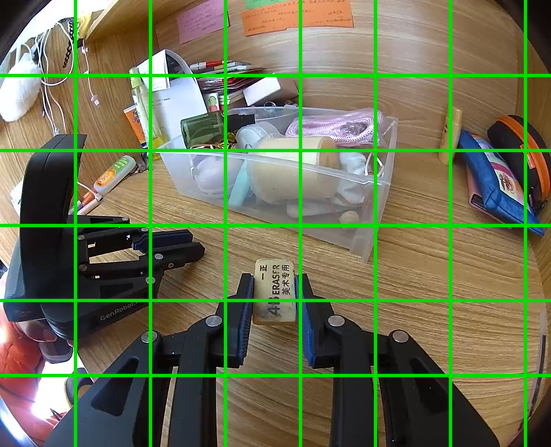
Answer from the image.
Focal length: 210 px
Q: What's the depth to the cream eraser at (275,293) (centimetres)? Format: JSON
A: {"value_cm": 11.6}
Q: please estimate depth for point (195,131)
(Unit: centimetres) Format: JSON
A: {"value_cm": 22.7}
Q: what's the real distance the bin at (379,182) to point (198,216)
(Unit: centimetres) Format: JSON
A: {"value_cm": 19.5}
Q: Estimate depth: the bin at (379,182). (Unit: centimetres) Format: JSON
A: {"value_cm": 11.2}
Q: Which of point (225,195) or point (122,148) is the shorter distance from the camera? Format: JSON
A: {"value": "point (225,195)"}
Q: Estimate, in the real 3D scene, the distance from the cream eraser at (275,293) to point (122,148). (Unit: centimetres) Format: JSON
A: {"value_cm": 50.3}
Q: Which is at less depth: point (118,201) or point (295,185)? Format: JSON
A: {"value": "point (295,185)"}
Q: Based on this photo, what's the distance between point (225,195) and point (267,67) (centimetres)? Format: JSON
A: {"value_cm": 30.4}
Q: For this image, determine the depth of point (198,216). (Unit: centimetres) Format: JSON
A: {"value_cm": 23.7}
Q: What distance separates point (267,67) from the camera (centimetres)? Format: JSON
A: {"value_cm": 32.9}
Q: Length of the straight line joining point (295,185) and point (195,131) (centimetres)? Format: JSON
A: {"value_cm": 15.9}
